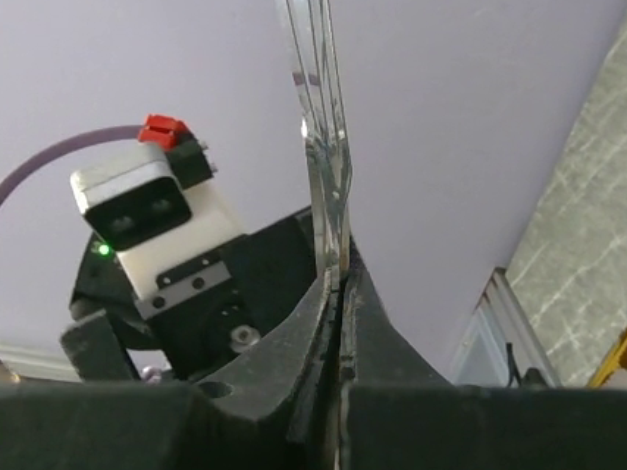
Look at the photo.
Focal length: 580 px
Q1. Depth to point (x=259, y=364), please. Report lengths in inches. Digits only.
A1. 3.4

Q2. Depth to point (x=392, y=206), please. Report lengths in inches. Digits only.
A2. 31.7

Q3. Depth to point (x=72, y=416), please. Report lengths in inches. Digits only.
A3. 1.4

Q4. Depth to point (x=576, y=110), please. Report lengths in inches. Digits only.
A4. 28.7

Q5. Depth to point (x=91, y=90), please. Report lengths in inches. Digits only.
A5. 28.5

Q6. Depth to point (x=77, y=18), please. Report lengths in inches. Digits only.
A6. 26.8

